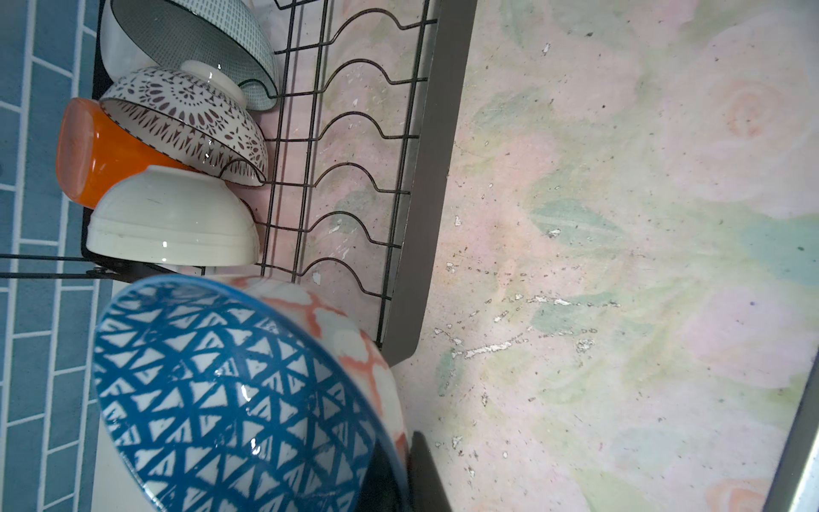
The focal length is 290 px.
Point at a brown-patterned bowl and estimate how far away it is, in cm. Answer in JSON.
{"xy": [186, 124], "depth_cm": 19.3}
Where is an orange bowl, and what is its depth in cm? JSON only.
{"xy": [88, 151], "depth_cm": 23.2}
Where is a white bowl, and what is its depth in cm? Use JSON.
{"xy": [173, 217], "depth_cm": 19.6}
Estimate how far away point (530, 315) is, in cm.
18.7
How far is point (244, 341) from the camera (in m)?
0.12
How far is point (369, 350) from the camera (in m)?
0.08
